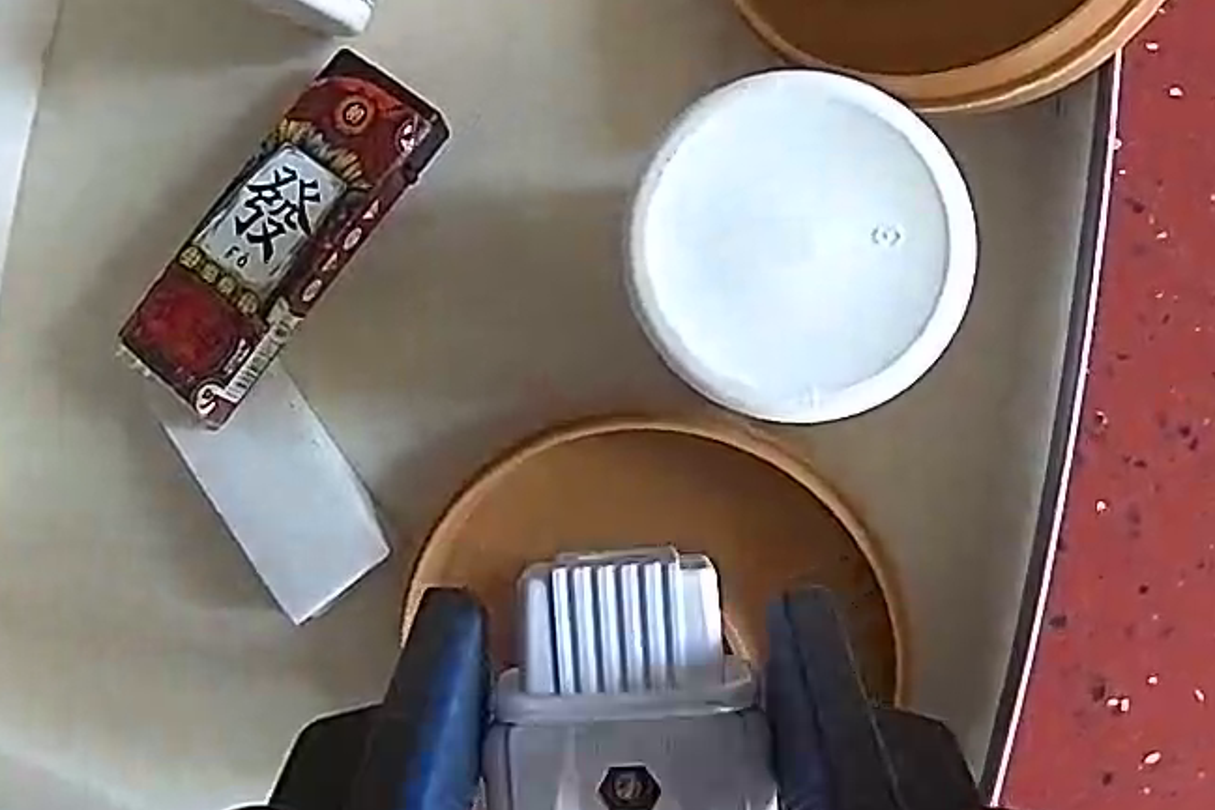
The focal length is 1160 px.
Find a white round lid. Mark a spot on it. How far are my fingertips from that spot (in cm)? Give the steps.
Where the fingertips would meet: at (637, 643), depth ≈ 12.9 cm
White round lid: at (798, 232), depth ≈ 12.5 cm
Forward = object depth - fingertip depth = 12.5 - 12.9 = -0.4 cm
Right of the fingertips ≈ 1.8 cm
Down from the fingertips ≈ -4.7 cm
Distance = √(forward² + right² + down²) = √((-0.4)² + 1.8² + (-4.7)²) = 5.0 cm
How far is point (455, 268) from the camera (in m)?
0.20
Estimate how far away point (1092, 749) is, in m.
0.19
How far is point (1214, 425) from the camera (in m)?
0.18
